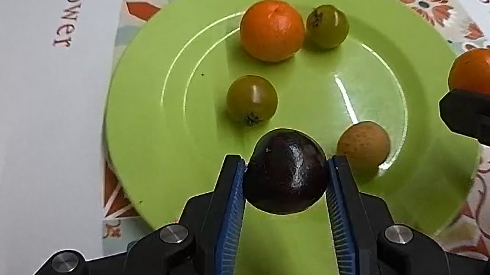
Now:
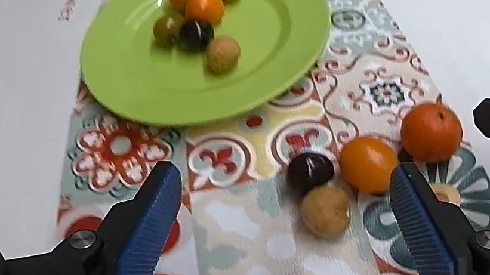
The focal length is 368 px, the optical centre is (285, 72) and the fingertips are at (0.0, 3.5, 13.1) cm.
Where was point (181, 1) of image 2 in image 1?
[264, 47]
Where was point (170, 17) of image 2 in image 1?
[256, 81]
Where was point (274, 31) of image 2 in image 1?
[402, 108]
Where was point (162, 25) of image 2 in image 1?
[243, 93]
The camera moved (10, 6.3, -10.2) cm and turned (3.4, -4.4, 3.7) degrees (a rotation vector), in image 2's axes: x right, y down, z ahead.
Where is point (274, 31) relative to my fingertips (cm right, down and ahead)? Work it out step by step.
Same point in image 1: (402, 108)
Lens distortion: small
Without the rotation = (402, 108) rotated by (-3.4, 4.4, -3.7) degrees = (438, 123)
Parallax in x = 438 − 274 = 164 px
Pixels from centre = 438 − 285 = 153 px
Depth = (focal length × move right − pixels from centre × move ahead) ÷ parallax = (368 × 10 − 153 × (-10.2)) ÷ 164 = (3680 − (-1560.6)) ÷ 164 = 5240.6 ÷ 164 = 32.0 cm
Right of the camera = (x − centre x) × depth ÷ focal length = (274 − 285) × 32.0 ÷ 368 = -1.0 cm
Down from the camera = (y − centre y) × depth ÷ focal length = (31 − 72) × 32.0 ÷ 368 = -3.6 cm
From the fingertips = (right, down, depth) − fingertips = (-1.0, -3.6, 32.0) − (0.0, 3.5, 13.1) = (-1.0, -7.1, 18.9) cm
Between the fingers? no
